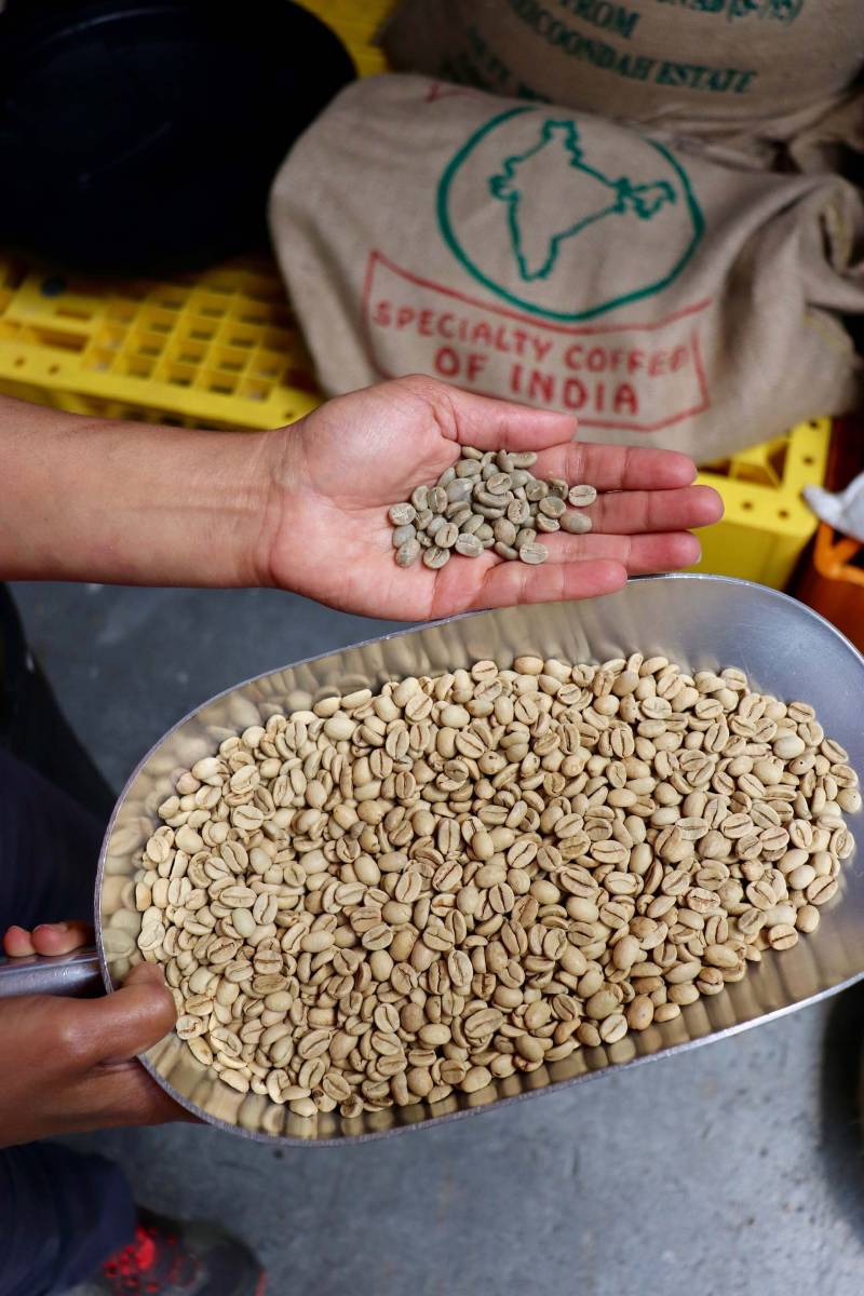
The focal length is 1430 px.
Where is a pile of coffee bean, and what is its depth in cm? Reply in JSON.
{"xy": [487, 511], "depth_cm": 57.7}
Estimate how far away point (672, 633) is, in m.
0.578
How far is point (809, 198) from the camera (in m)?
0.652
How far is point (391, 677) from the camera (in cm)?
58.1
